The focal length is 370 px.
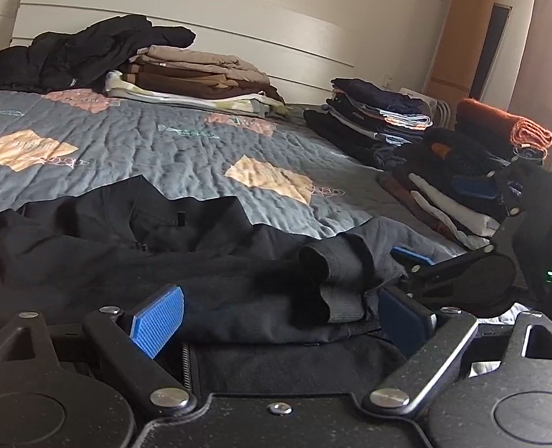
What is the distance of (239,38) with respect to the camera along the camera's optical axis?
1.538 metres

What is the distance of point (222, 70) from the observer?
125.6 centimetres

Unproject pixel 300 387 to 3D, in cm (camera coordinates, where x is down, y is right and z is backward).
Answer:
(13.3, 1.9, -28.7)

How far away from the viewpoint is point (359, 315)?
1.217 feet

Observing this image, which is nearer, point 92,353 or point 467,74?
point 92,353

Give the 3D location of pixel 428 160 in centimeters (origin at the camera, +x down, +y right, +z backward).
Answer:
(-15.3, 37.6, -87.0)

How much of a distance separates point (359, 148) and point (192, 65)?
0.634m

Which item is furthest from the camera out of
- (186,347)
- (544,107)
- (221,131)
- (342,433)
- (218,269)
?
(544,107)

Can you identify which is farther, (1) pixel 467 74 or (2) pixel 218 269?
(1) pixel 467 74

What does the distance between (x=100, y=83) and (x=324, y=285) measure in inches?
43.89

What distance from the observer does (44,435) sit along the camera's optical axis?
47 millimetres

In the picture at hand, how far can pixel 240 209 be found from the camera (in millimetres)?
511

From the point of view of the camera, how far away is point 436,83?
1.890 metres

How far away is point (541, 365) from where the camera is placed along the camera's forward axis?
6.4cm

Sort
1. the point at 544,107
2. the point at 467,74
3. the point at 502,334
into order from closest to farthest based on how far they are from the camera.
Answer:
the point at 502,334, the point at 544,107, the point at 467,74

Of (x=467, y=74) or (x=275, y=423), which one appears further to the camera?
(x=467, y=74)

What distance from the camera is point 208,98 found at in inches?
49.08

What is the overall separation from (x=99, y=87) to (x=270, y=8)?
886mm

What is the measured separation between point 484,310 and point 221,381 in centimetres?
20.0

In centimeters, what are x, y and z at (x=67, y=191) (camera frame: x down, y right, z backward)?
(-4.3, -30.8, -49.5)

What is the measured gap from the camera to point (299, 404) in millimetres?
64

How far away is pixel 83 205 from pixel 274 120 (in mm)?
1073

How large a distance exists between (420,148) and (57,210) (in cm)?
83.8
